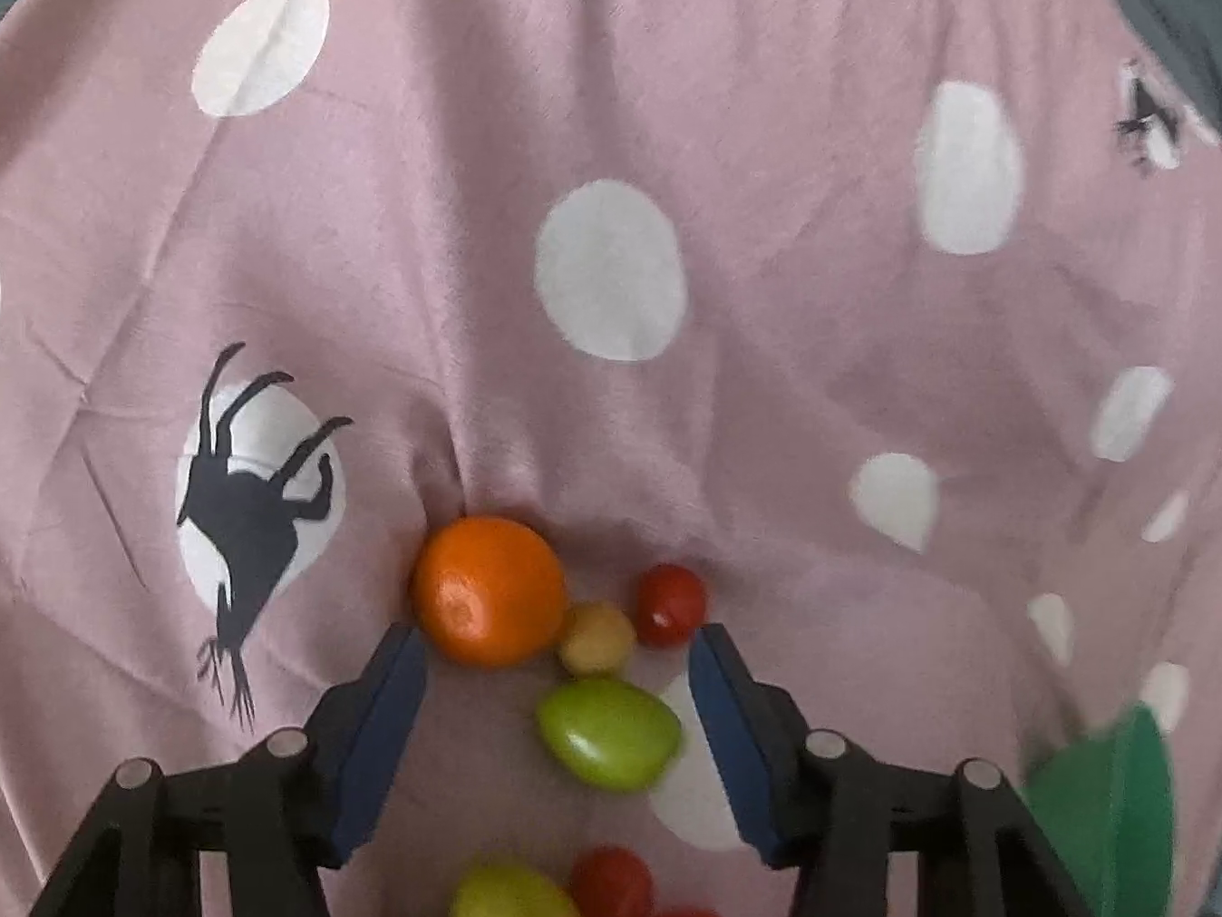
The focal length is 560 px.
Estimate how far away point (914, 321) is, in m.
0.200
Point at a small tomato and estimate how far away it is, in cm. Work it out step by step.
Location: (670, 603)
Edges: (669, 648), (673, 564)
Apparent size = √((673 - 669)² + (648 - 564)²) = 84 px
Real size ≈ 2.9 cm
Depth = focal length · real size / apparent size = 560 · 2.9 / 84 = 19.3 cm
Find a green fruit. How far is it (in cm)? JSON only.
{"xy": [608, 733], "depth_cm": 14.5}
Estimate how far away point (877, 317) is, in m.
0.204
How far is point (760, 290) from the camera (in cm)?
21.3
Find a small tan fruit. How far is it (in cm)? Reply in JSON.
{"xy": [596, 638], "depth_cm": 16.8}
